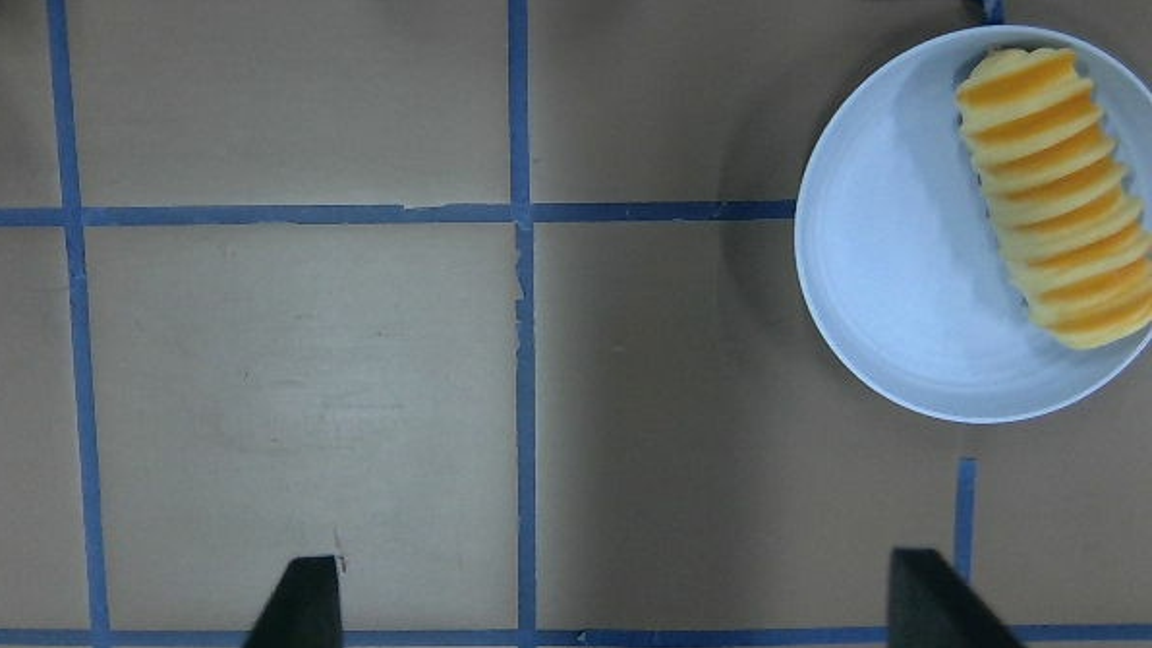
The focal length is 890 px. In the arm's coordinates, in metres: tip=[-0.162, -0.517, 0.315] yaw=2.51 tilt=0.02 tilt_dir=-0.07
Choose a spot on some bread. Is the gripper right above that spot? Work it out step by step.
Bread: at (1060, 196)
Where the gripper would land: (570, 288)
Gap right in the picture ≈ 0.232 m
Gap up in the picture ≈ 0.048 m
Picture right, in the arm's axes = (cos(yaw), sin(yaw)) = (cos(2.51), sin(2.51)) = (-0.807, 0.590)
Picture up, in the arm's axes = (-sin(yaw), cos(yaw)) = (-0.590, -0.807)
Move = gap right × picture right + gap up × picture up = 0.232 × (-0.807, 0.590) + 0.048 × (-0.590, -0.807) = (-0.216, 0.098) m
New position = tip + move = (-0.162, -0.517) + (-0.216, 0.098) = (-0.378, -0.419) m
Distance to move = √((-0.216)² + 0.098²) = 0.237 m
Lined up (within 0.02 m)? 0.237 ≥ 0.02, so no
